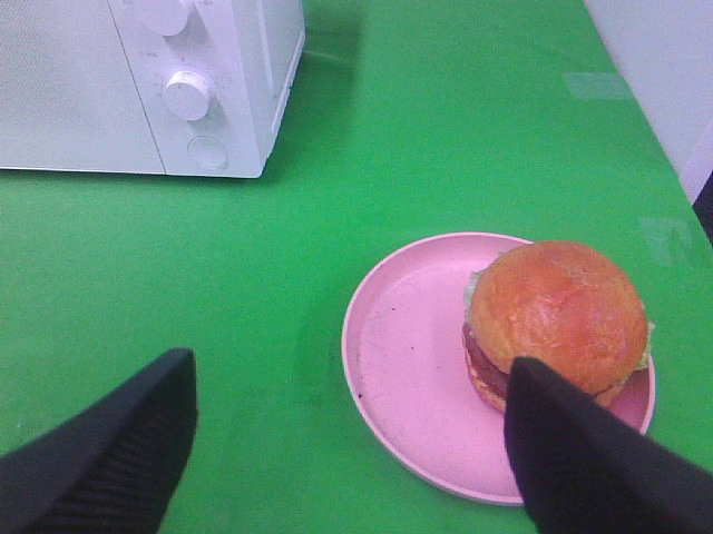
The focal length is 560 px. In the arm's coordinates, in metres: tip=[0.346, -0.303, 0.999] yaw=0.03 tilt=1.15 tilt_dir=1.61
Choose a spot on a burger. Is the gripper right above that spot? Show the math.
Burger: at (556, 317)
Where the gripper would land: below the picture
Offset right in the picture ≈ 0.104 m
Offset up in the picture ≈ 0.113 m
Picture right, in the arm's axes = (cos(yaw), sin(yaw)) = (cos(0.03), sin(0.03)) = (1.000, 0.030)
Picture up, in the arm's axes = (-sin(yaw), cos(yaw)) = (-0.030, 1.000)
Move = offset right * picture right + offset up * picture up = 0.104 * (1.000, 0.030) + 0.113 * (-0.030, 1.000) = (0.101, 0.116) m
Target = tip + move = (0.346, -0.303) + (0.101, 0.116) = (0.447, -0.187) m
Length of the move = sqrt(0.101^2 + 0.116^2) = 0.154 m
Lined up (within 0.02 m)? 0.154 >= 0.02, so no
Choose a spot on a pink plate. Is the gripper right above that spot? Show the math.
Pink plate: at (412, 345)
Where the gripper would land: below the picture
Offset right in the picture ≈ 0.042 m
Offset up in the picture ≈ 0.169 m
Picture right, in the arm's axes = (cos(yaw), sin(yaw)) = (cos(0.03), sin(0.03)) = (1.000, 0.030)
Picture up, in the arm's axes = (-sin(yaw), cos(yaw)) = (-0.030, 1.000)
Move = offset right * picture right + offset up * picture up = 0.042 * (1.000, 0.030) + 0.169 * (-0.030, 1.000) = (0.037, 0.170) m
Target = tip + move = (0.346, -0.303) + (0.037, 0.170) = (0.383, -0.133) m
Length of the move = sqrt(0.037^2 + 0.170^2) = 0.174 m
Lined up (within 0.02 m)? 0.174 >= 0.02, so no
